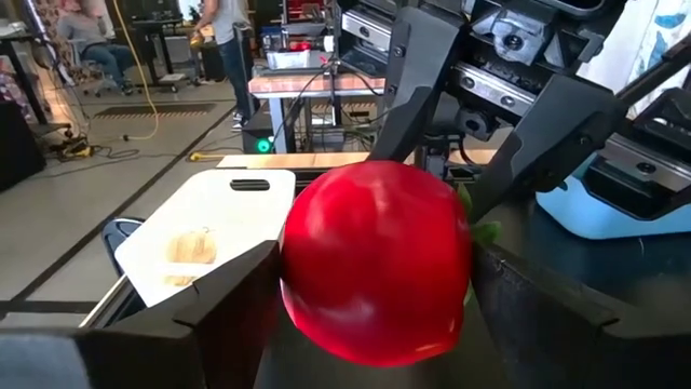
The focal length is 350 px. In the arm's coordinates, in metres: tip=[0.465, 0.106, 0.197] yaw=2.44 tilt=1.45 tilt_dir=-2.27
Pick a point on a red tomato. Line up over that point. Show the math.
Red tomato: at (378, 232)
Spot straight below the gripper: (380, 258)
Offset right in the image ≈ -0.001 m
Offset up in the image ≈ -0.010 m (measured parallel to the ground, though from here the point appears above the landing spot)
Image right, in the arm's axes = (cos(yaw), sin(yaw)) = (cos(2.44), sin(2.44)) = (-0.764, 0.645)
Image up, in the arm's axes = (-sin(yaw), cos(yaw)) = (-0.645, -0.764)
Move = offset right × image right + offset up × image up = -0.001 × (-0.764, 0.645) + (-0.010) × (-0.645, -0.764) = (0.007, 0.007) m
New position = tip + move = (0.465, 0.106) + (0.007, 0.007) = (0.472, 0.113) m
Distance to move = √(0.007² + 0.007²) = 0.010 m
Lined up already (within 0.02 m)? 0.010 < 0.02, so yes
